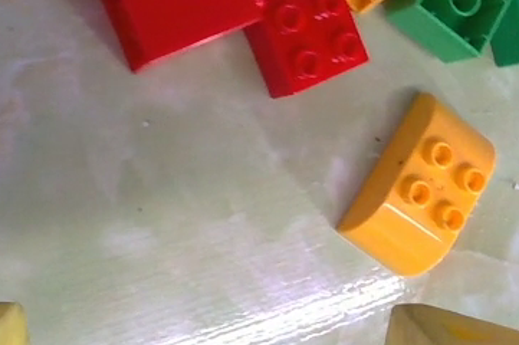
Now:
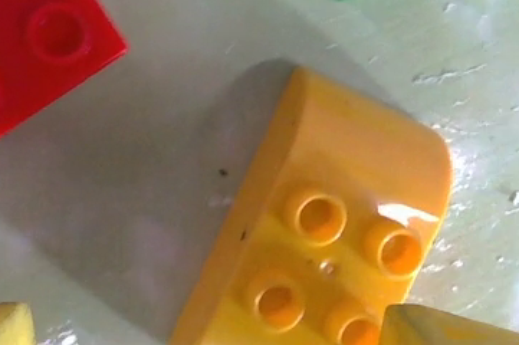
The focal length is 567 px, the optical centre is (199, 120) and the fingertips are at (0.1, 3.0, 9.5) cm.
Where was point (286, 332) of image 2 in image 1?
[422, 208]
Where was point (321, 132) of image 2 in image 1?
[442, 119]
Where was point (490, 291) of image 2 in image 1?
[499, 236]
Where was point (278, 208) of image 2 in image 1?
[423, 149]
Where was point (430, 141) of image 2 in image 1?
[486, 138]
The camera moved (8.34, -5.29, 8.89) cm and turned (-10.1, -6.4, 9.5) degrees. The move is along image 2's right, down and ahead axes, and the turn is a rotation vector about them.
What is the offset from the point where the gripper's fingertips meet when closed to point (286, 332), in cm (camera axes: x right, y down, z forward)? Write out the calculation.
Same point in image 1: (422, 208)
Lens distortion: small
Without the rotation = (422, 208) rotated by (10.1, 6.4, -9.5) degrees = (501, 65)
Parallax in y = 65 - 332 = -267 px
Pixels from centre = 65 - 120 = -55 px
Depth = (focal length * move down - pixels from centre * move ahead) / parallax = (567 * (-5.29) - (-55) * 8.89) / (-267) = (-2999.43 - (-488.95)) / (-267) = -2510.48 / (-267) = 9.4 cm
Right of the camera = (x - centre x) * depth / focal length = (286 - 199) * 9.4 / 567 = 1.4 cm
Down from the camera = (y - centre y) * depth / focal length = (332 - 120) * 9.4 / 567 = 3.5 cm
From the fingertips = (right, down, depth) - fingertips = (1.4, 3.5, 9.4) - (0.1, 3.0, 9.5) = (1.3, 0.5, -0.1) cm
Between the fingers? yes
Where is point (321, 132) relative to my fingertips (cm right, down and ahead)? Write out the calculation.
Same point in image 1: (442, 119)
Lens distortion: small
Without the rotation = (442, 119) rotated by (10.1, 6.4, -9.5) degrees = (515, -34)
Parallax in x = 515 - 321 = 194 px
Pixels from centre = 515 - 199 = 316 px
Depth = (focal length * move right - pixels from centre * move ahead) / parallax = (567 * 8.34 - 316 * 8.89) / 194 = (4728.78 - 2809.24) / 194 = 1919.54 / 194 = 9.9 cm
Right of the camera = (x - centre x) * depth / focal length = (321 - 199) * 9.9 / 567 = 2.1 cm
Down from the camera = (y - centre y) * depth / focal length = (132 - 120) * 9.9 / 567 = 0.2 cm
From the fingertips = (right, down, depth) - fingertips = (2.1, 0.2, 9.9) - (0.1, 3.0, 9.5) = (2.0, -2.8, 0.4) cm
Between the fingers? no
